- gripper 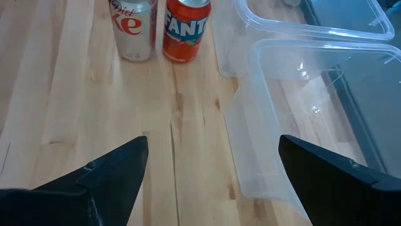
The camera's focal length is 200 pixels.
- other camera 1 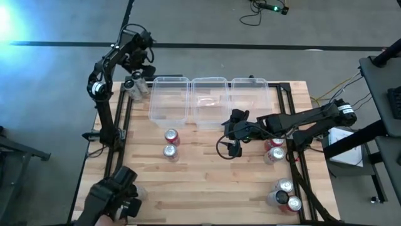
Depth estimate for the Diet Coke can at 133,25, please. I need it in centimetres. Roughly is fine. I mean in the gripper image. 28cm
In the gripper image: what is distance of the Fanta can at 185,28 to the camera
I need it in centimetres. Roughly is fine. 29cm
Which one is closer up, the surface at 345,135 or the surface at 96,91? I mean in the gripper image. the surface at 96,91
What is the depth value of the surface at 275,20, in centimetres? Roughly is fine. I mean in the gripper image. 25cm
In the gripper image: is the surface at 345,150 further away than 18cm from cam yes
